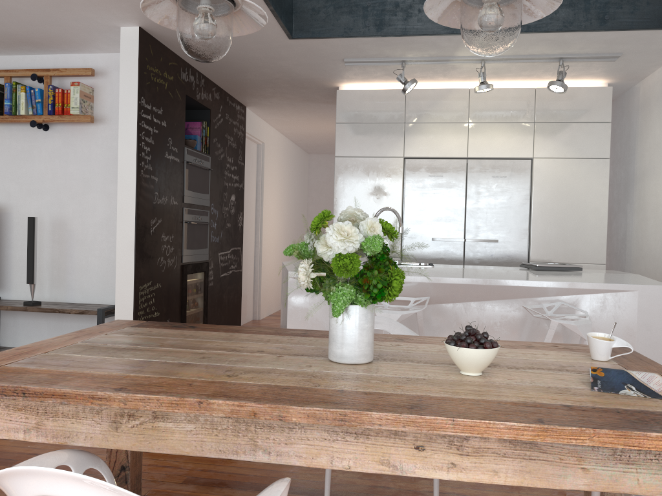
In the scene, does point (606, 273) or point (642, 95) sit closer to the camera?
point (606, 273)

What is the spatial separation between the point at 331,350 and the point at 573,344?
934 millimetres

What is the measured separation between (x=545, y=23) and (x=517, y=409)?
3.37m

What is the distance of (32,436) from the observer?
53.1 inches

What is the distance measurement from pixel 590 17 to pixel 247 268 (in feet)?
14.9

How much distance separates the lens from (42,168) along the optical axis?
4701mm

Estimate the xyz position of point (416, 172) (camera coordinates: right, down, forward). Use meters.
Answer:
(0.78, -0.69, 5.21)

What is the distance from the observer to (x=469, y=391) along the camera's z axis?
135cm

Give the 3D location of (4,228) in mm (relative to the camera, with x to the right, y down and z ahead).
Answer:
(-2715, -158, 4762)

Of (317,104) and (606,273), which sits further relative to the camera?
(317,104)

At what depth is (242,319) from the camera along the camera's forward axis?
6836 millimetres

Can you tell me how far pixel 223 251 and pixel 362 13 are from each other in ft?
9.11

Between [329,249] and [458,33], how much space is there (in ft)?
9.57

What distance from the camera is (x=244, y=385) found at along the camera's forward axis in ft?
4.41

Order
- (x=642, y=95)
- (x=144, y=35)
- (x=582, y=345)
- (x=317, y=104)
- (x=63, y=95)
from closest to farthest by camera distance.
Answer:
(x=582, y=345) → (x=144, y=35) → (x=63, y=95) → (x=642, y=95) → (x=317, y=104)

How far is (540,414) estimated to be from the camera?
3.88 ft

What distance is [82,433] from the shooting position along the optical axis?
4.36 feet

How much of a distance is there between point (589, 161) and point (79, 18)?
4.16 m

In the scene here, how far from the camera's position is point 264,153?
23.7 feet

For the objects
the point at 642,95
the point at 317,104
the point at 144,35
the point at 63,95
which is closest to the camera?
the point at 144,35

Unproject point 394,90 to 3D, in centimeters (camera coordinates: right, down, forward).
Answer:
(58, -143, 521)

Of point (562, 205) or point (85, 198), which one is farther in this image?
point (562, 205)

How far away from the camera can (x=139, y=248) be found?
4.06 metres
